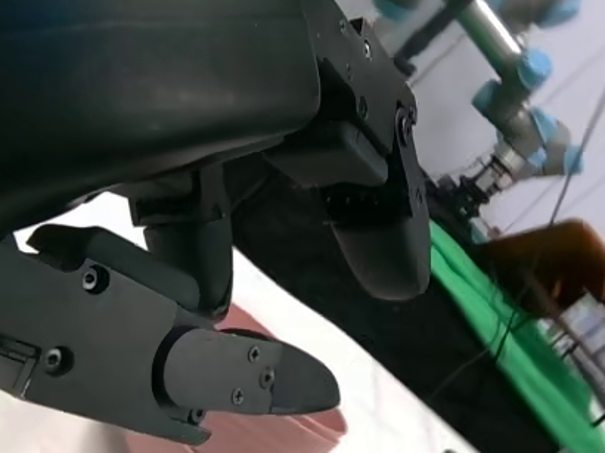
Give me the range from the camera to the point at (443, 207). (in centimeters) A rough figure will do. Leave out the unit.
133
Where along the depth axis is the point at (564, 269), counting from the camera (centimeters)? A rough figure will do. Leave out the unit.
116
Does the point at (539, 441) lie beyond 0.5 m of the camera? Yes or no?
Yes
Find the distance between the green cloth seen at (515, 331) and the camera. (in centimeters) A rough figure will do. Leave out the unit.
103
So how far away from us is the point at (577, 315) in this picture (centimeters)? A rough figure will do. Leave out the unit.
102
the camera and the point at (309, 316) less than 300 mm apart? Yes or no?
No
